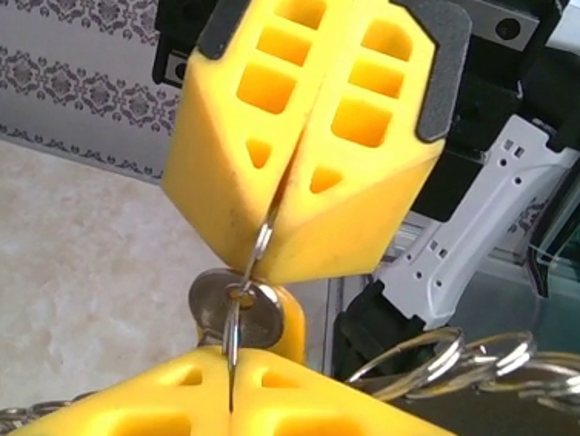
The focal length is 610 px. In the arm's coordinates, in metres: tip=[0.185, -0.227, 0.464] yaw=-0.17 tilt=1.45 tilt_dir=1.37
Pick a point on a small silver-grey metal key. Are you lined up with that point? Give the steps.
Small silver-grey metal key: at (262, 315)
Going straight down, the gripper lands: below the image
Offset right in the image ≈ 0.006 m
Offset up in the image ≈ 0.014 m
Image right, in the arm's axes = (cos(yaw), sin(yaw)) = (cos(-0.17), sin(-0.17)) = (0.986, -0.169)
Image up, in the arm's axes = (-sin(yaw), cos(yaw)) = (0.169, 0.986)
Move = offset right × image right + offset up × image up = 0.006 × (0.986, -0.169) + 0.014 × (0.169, 0.986) = (0.008, 0.013) m
Target = tip + move = (0.185, -0.227) + (0.008, 0.013) = (0.193, -0.214) m
Length of the move = √(0.008² + 0.013²) = 0.015 m
Lined up (within 0.02 m)? 0.015 < 0.02, so yes
